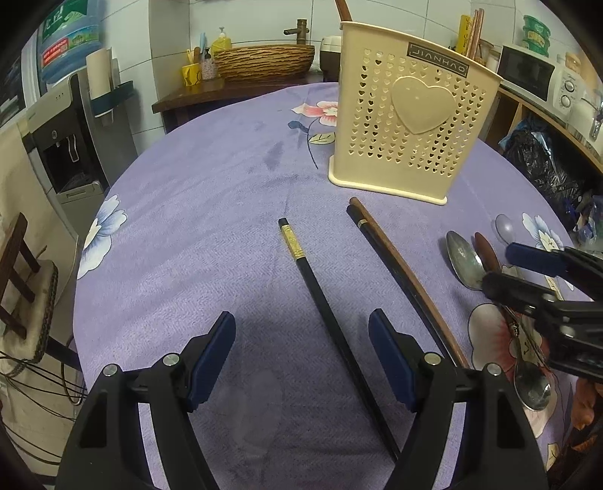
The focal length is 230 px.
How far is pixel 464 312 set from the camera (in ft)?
0.451

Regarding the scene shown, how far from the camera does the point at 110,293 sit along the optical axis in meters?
0.131

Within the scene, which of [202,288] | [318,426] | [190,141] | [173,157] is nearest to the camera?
[318,426]

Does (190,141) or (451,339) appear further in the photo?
(190,141)

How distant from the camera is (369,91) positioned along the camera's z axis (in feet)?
0.459

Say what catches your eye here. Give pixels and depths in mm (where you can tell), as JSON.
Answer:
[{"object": "water dispenser", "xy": [75, 143]}, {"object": "round table", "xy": [188, 207], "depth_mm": 189}, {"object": "stool", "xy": [22, 286]}, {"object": "cream utensil holder", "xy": [410, 124], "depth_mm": 155}, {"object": "microwave", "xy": [528, 71]}, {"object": "gold band", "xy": [292, 242]}]

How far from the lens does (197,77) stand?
72.6 centimetres

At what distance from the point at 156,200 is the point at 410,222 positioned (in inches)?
9.71

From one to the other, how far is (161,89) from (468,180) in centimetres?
99.0

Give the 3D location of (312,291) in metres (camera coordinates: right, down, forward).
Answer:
(0.006, 0.024, 0.144)

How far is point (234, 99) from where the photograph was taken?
63.7 centimetres

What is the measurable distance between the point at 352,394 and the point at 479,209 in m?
0.254

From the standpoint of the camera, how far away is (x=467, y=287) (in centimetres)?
15.0

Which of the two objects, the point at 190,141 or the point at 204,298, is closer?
the point at 204,298

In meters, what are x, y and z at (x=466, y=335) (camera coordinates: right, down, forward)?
(0.116, 0.058, 0.126)

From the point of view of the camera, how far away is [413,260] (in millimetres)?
165

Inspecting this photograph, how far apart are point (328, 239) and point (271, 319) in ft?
0.244

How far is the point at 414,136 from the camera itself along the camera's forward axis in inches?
6.44
